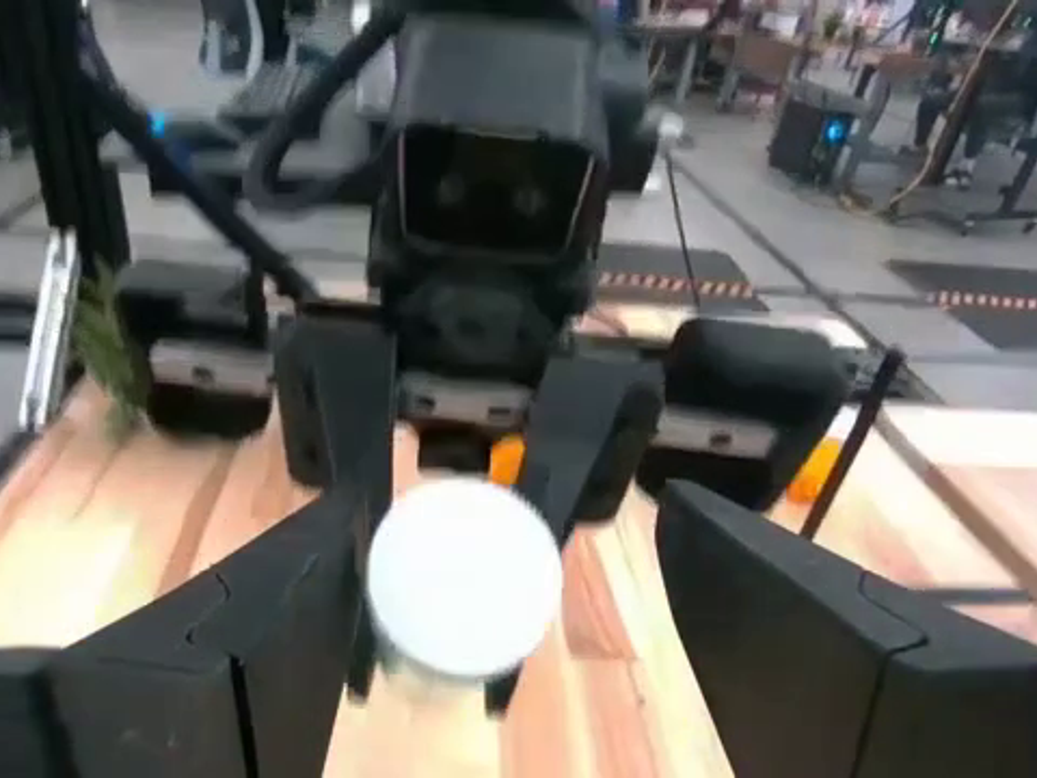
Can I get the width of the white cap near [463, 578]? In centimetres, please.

I'd say 2.6 cm.

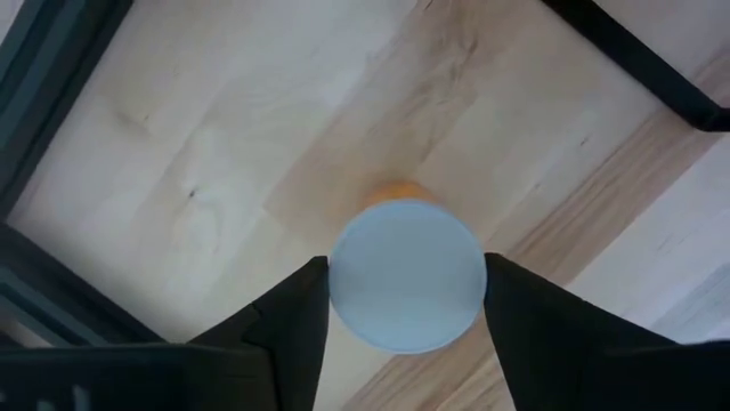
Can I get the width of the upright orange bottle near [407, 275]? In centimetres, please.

I'd say 4.6 cm.

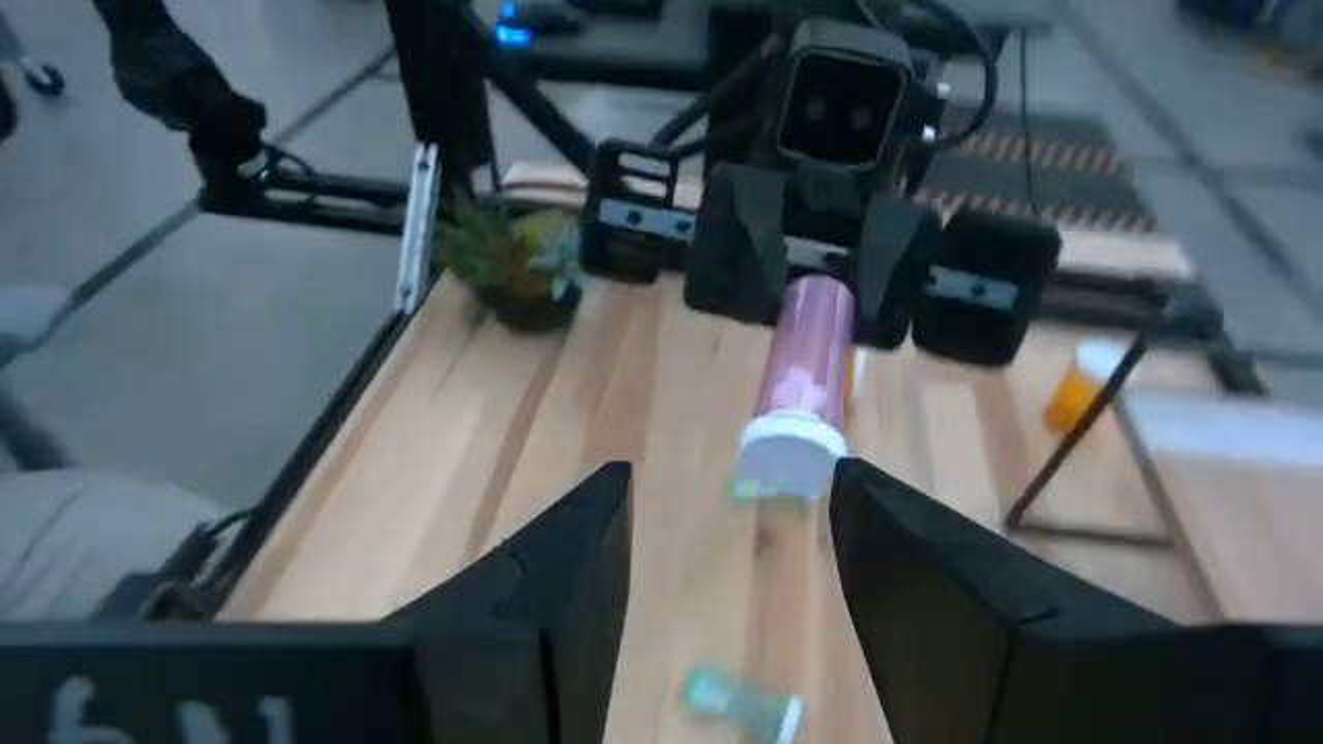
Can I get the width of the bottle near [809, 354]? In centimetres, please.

I'd say 2.3 cm.

